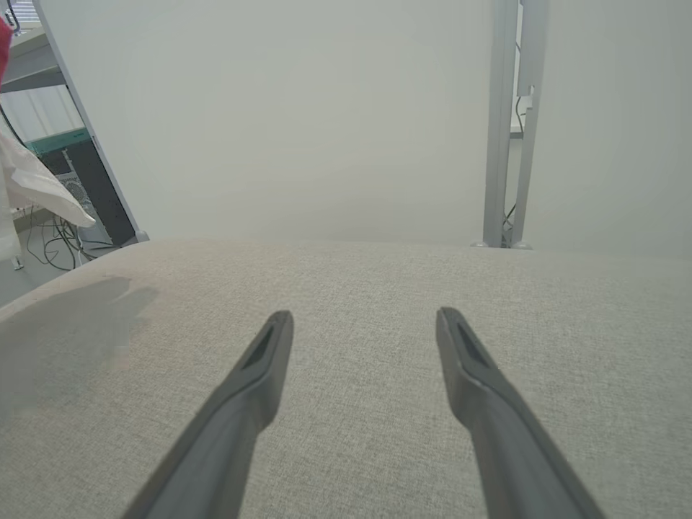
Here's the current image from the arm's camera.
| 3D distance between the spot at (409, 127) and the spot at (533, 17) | 22.6 centimeters |
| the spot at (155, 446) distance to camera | 20.3 centimeters |
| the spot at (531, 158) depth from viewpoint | 57.4 centimeters |
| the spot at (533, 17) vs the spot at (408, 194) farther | The spot at (408, 194) |
